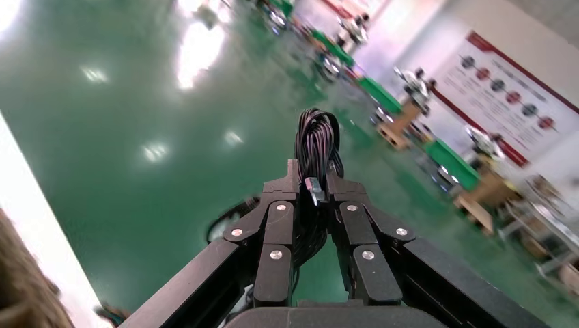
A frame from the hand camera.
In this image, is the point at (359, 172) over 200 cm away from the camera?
yes
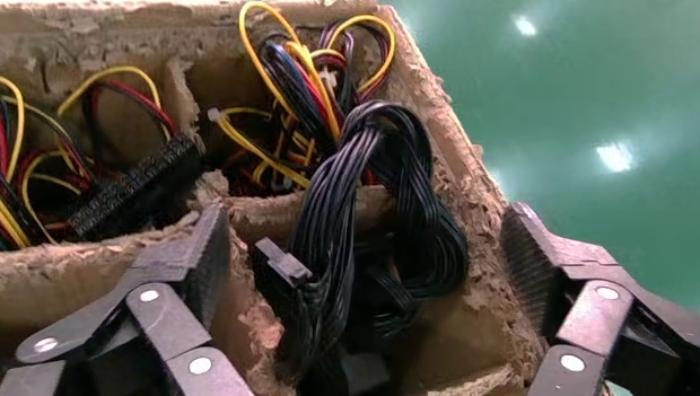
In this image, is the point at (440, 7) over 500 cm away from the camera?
no
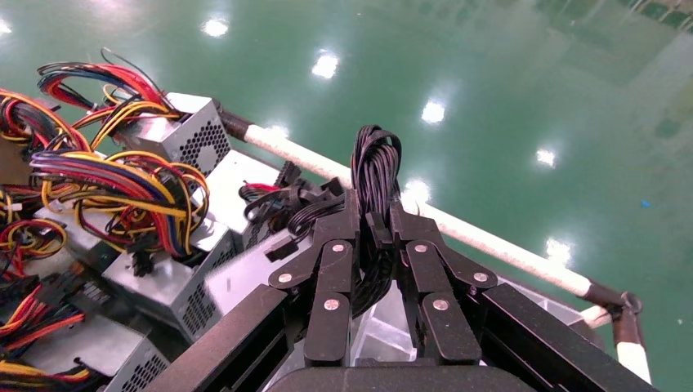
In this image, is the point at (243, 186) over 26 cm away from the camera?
yes
